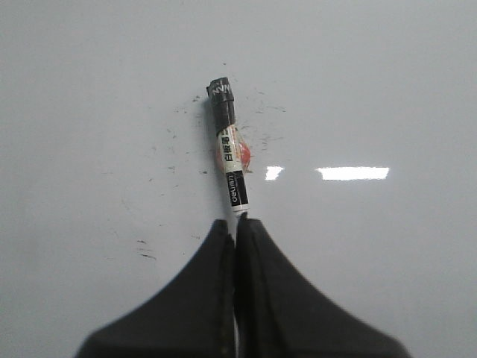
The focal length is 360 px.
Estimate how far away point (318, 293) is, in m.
0.079
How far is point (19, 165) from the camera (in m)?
0.325
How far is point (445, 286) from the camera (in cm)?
31.1
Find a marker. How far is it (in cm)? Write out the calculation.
Pixel: (219, 91)
Edges: (218, 79), (244, 211)
Apparent size = sqrt((244 - 218)^2 + (211 - 79)^2) = 135 px
Physical size: about 11.1 cm
Distance = focal length * physical size / apparent size = 360 * 11.1 / 135 = 29.6 cm
